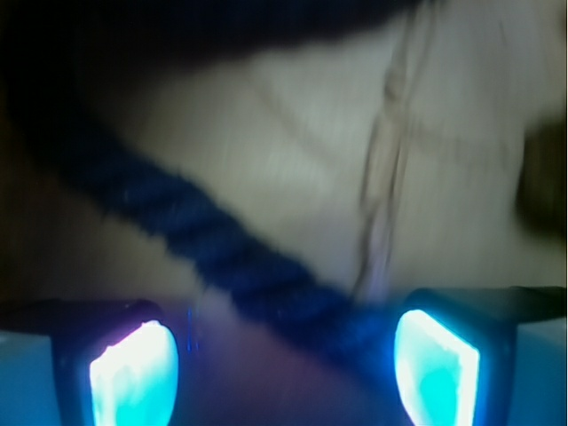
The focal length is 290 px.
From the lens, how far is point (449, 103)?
9.3 cm

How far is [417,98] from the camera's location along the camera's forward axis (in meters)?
0.095

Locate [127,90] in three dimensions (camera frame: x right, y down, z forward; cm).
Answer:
(-5.3, -4.7, 10.5)

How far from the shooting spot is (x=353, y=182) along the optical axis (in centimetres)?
9.8

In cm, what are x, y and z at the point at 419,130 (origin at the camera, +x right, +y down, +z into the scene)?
(5.0, -2.9, 9.5)

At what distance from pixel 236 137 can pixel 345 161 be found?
3.8 centimetres

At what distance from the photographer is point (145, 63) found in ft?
0.343

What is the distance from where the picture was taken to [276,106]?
0.100 m

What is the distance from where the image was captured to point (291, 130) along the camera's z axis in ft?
0.325

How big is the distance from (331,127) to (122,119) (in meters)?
0.075

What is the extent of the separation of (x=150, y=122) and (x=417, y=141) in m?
0.093

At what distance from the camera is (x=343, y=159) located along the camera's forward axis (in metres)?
0.098

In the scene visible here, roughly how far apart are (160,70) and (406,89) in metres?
0.087

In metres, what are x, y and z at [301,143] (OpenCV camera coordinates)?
(0.011, -0.025, 0.099)

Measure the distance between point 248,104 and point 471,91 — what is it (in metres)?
0.076

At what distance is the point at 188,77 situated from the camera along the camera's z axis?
0.338 feet

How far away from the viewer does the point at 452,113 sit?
0.307 feet
